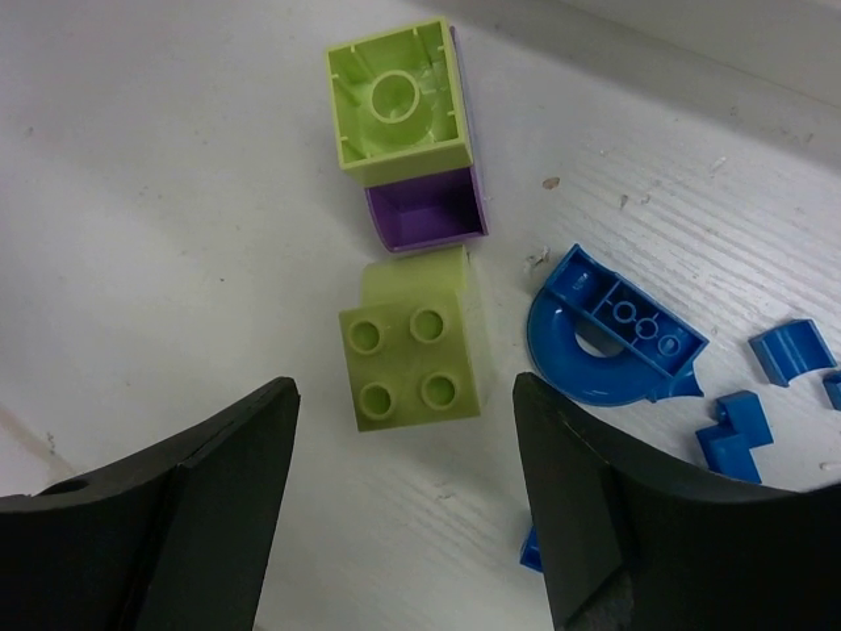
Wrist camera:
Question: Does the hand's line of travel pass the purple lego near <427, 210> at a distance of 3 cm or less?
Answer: yes

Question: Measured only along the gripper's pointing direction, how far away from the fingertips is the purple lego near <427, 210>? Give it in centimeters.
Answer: 5.7 cm

